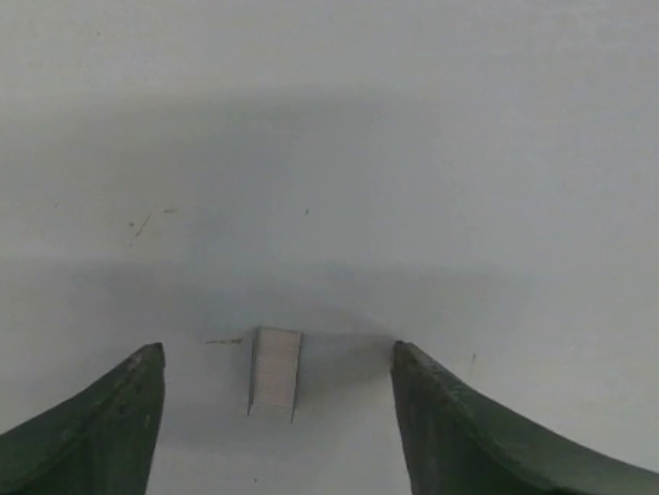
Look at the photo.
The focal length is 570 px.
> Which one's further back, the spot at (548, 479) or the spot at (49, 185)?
spot at (49, 185)
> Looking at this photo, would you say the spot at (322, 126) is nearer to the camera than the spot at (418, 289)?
Yep.
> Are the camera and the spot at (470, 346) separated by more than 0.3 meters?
Nope.
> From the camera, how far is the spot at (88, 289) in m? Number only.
0.151
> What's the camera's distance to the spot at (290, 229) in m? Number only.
0.138
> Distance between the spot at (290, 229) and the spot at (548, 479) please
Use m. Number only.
0.084
